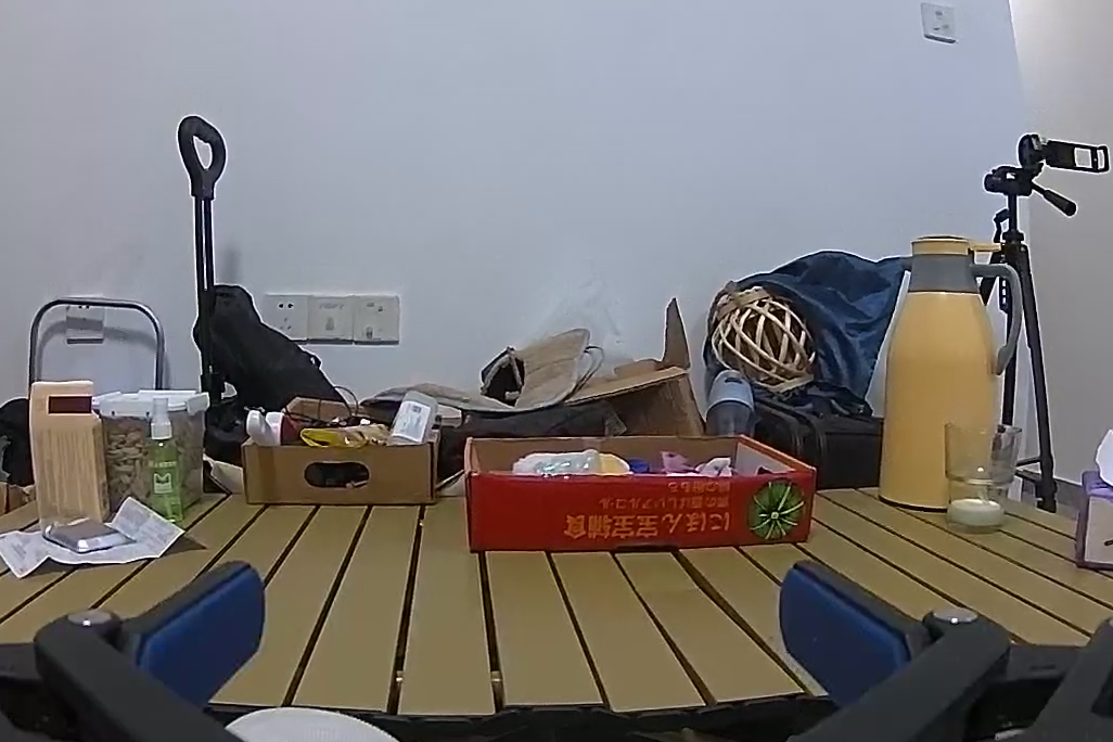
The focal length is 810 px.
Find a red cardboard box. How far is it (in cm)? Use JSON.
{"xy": [638, 514], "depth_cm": 71.5}
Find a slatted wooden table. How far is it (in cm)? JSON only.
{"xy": [421, 601], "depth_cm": 58.5}
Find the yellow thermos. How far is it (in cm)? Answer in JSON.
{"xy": [942, 373], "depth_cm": 81.8}
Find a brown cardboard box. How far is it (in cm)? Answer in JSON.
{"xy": [342, 471], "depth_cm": 88.0}
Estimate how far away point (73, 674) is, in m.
0.076
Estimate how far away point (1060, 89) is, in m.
2.358
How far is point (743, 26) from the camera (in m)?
1.496
